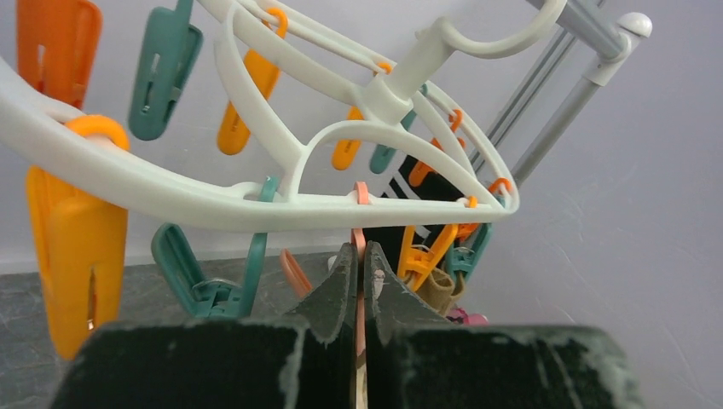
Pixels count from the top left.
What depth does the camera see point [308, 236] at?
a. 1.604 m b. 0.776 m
b
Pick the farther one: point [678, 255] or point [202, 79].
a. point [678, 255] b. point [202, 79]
a
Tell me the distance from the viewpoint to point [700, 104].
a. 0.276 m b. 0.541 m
b
